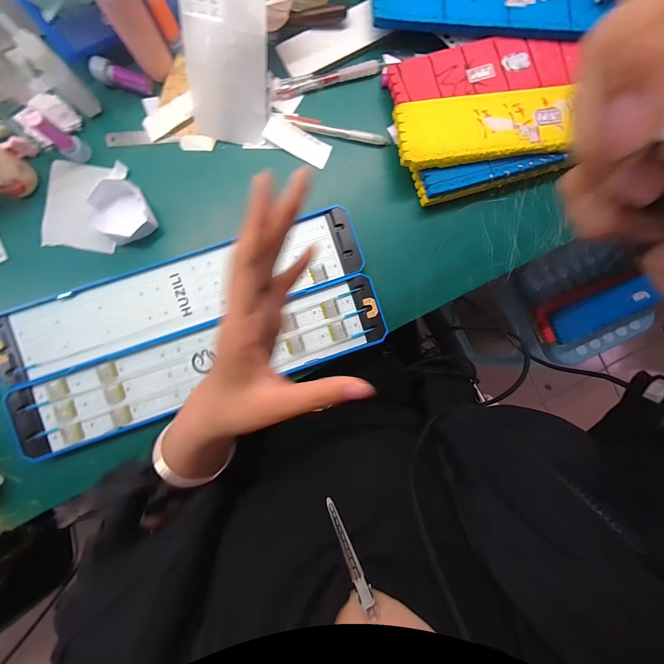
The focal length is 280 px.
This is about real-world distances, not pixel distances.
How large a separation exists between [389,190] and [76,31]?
389mm

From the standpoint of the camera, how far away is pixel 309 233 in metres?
0.354

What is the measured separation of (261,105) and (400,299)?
0.925 ft

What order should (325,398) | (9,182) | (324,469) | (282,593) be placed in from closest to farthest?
(325,398), (282,593), (324,469), (9,182)

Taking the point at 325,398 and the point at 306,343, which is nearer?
the point at 325,398

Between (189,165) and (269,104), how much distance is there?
0.411 feet

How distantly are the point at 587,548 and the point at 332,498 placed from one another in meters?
0.167

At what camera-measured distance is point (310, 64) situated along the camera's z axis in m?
0.348

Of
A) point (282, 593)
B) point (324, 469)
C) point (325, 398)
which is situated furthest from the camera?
point (324, 469)

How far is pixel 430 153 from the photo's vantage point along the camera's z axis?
1.050 ft

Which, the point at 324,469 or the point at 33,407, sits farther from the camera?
the point at 33,407

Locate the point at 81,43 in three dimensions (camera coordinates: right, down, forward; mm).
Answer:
(-282, -325, 321)

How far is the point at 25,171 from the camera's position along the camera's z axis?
0.326m

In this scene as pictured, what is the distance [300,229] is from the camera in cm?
35.5

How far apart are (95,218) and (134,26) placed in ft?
0.657

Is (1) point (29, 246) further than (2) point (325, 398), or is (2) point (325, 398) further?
(1) point (29, 246)

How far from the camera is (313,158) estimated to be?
1.168 ft

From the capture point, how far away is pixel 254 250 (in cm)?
15.6

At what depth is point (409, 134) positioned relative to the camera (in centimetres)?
32.3

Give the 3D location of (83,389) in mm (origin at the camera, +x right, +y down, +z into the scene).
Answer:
(-297, 69, 340)

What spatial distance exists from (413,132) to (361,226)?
0.113 meters

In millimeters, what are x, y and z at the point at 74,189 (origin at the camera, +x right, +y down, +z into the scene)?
(-332, -184, 367)

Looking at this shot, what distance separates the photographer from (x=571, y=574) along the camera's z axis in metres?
0.157
